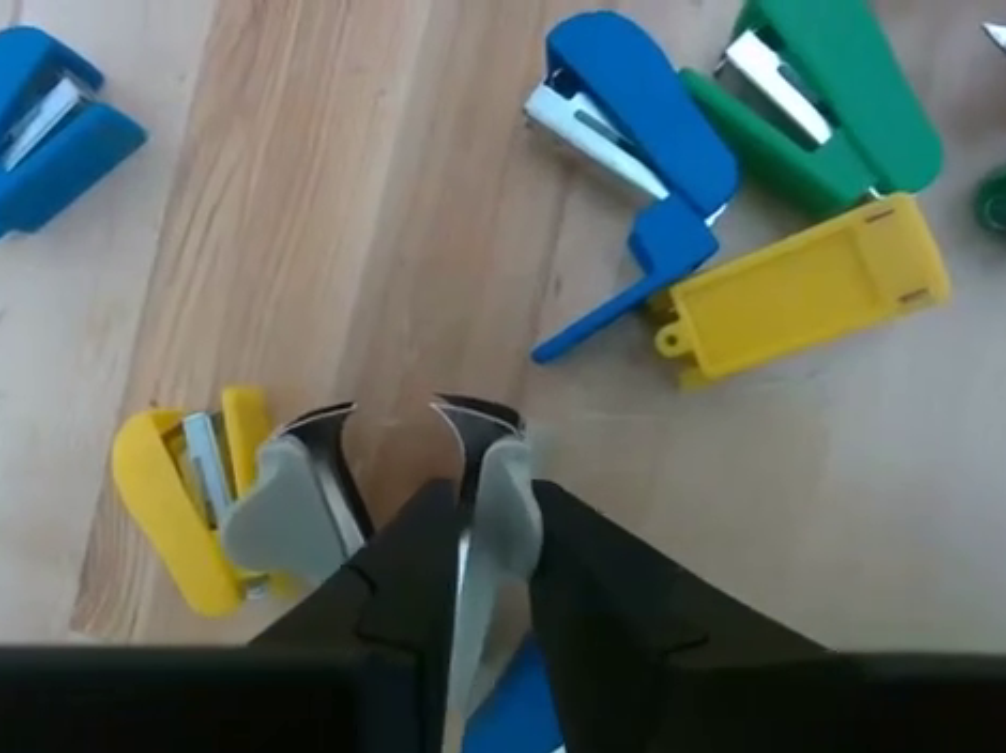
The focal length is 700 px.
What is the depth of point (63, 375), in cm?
14.4
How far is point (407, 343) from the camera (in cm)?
13.0
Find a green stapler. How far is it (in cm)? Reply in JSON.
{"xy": [837, 142], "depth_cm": 10.4}
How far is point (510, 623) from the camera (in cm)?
12.4
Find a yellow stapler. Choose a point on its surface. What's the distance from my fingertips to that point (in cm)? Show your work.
Where the fingertips would meet: pixel (493, 506), depth: about 10.9 cm
Yellow stapler: pixel (850, 274), depth: about 9.7 cm
Forward = object depth - fingertip depth = 9.7 - 10.9 = -1.2 cm
Right of the fingertips: about 4.9 cm
Down from the fingertips: about -3.4 cm
Distance = sqrt(forward^2 + right^2 + down^2) = sqrt((-1.2)^2 + 4.9^2 + (-3.4)^2) = 6.1 cm
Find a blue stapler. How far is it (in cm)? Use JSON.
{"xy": [33, 140], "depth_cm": 13.1}
